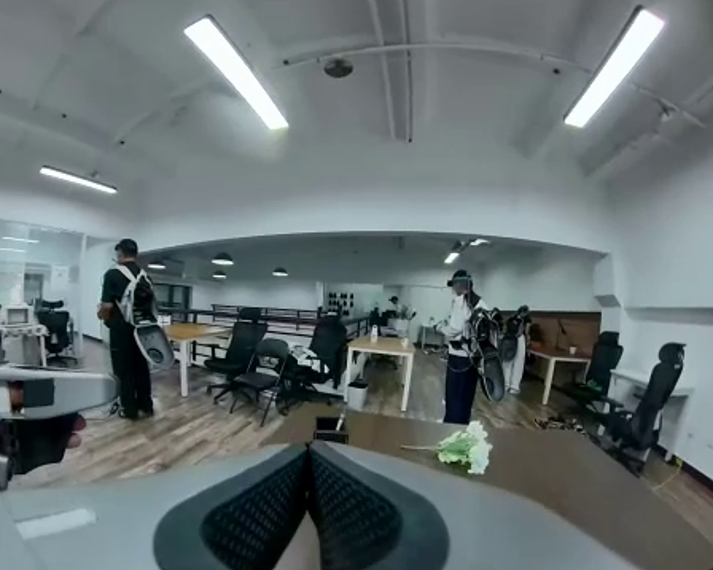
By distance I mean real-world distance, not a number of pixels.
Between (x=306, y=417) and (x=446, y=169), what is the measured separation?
3.262 metres

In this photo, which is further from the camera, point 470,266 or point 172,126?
point 470,266

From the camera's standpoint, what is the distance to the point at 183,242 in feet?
11.732

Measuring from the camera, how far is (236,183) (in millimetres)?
3473

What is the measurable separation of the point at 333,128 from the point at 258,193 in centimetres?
142.0

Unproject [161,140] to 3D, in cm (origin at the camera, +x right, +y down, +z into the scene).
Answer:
(-291.8, -245.5, 285.1)

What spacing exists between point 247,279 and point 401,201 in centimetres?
400.9

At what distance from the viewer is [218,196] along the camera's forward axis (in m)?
3.519

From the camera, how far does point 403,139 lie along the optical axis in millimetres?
3135

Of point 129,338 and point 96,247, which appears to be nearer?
point 129,338

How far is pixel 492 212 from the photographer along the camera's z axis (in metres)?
2.878

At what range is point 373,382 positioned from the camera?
3709mm

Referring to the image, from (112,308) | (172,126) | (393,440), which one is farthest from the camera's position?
(172,126)

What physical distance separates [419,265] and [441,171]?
2.577 m

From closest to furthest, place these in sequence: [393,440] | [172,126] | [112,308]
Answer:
[393,440] → [112,308] → [172,126]

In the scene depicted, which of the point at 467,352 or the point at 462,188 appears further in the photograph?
the point at 462,188

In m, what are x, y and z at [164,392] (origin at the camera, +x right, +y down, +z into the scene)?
(-2.299, 1.252, 2.136)

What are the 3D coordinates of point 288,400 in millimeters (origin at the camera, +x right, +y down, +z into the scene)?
(-762, 1337, 2497)

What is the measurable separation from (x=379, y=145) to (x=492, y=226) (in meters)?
1.773

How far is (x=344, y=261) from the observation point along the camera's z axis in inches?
213.06

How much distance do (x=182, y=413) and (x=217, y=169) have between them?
378.8 cm

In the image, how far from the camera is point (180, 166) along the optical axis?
3.556 meters

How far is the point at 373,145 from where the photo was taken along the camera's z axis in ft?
10.446
